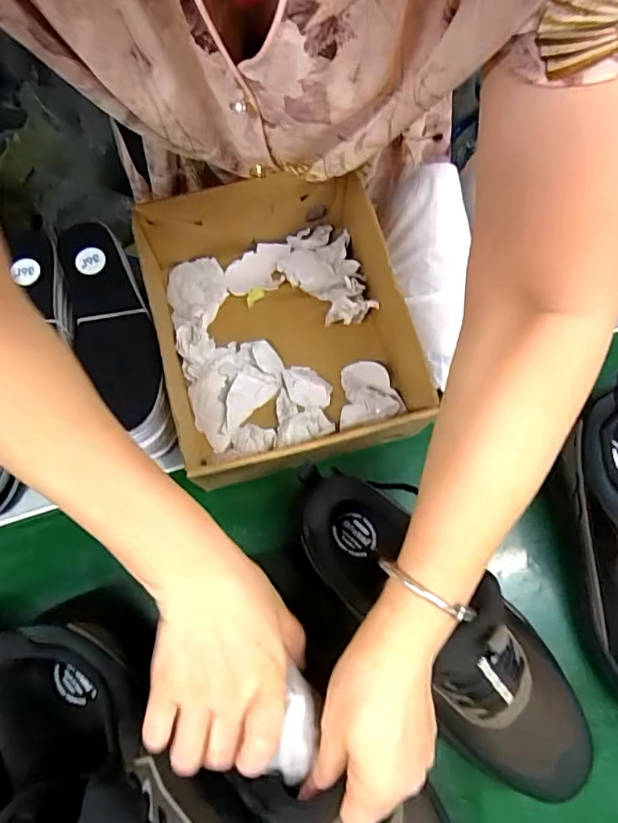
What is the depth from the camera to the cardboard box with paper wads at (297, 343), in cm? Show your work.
Opposite edges: (252, 179), (317, 459)
Physical span across the view ≈ 27.9 cm
Span in the image = √((317 − 252)² + (459 − 179)²) = 287 px
Focal length ≈ 510 px
Depth = focal length × physical span / span in the image = 510 × 27.9 / 287 = 49.6 cm
